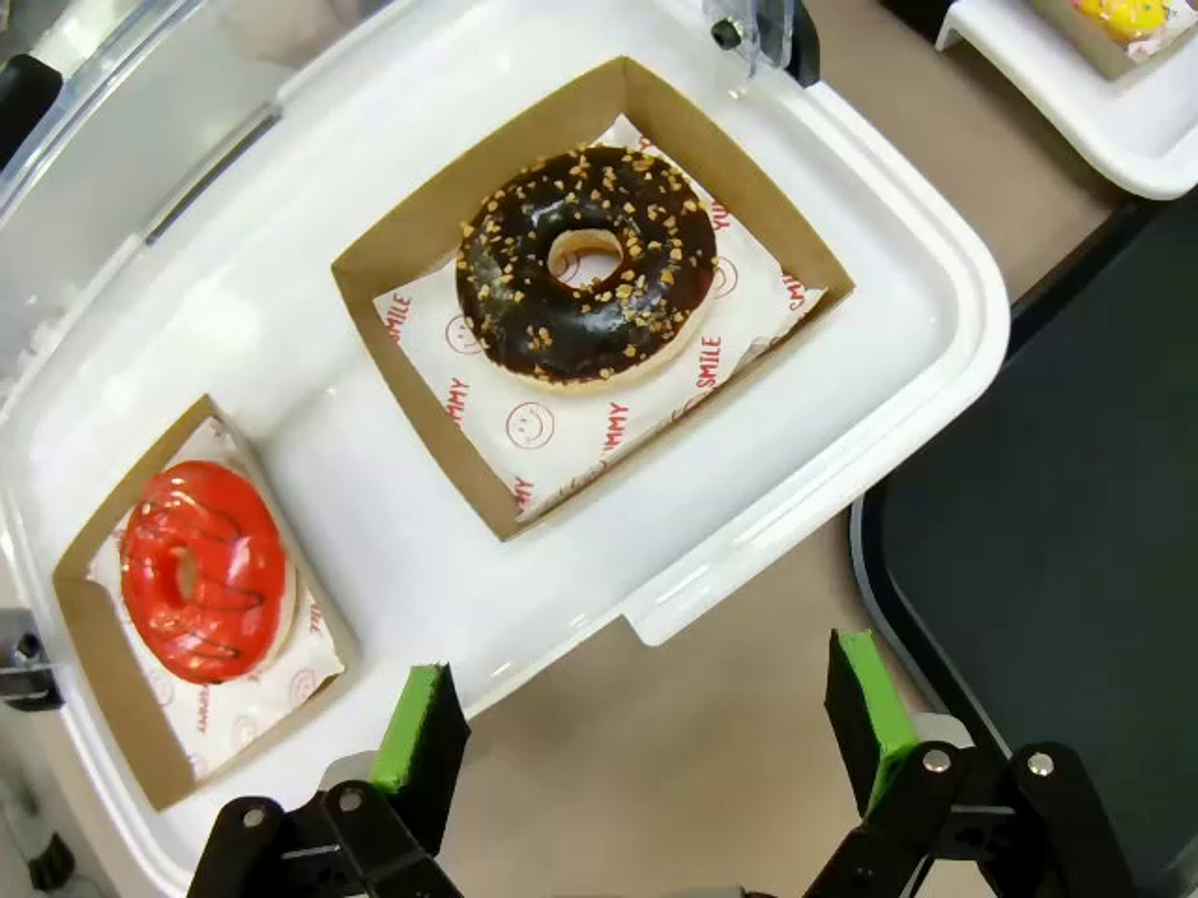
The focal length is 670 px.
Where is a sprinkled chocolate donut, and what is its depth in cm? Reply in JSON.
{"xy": [592, 197], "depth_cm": 21.8}
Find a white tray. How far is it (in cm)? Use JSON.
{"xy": [227, 309], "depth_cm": 28.0}
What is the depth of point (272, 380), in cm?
27.1
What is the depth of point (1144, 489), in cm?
21.1
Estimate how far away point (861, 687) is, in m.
0.115
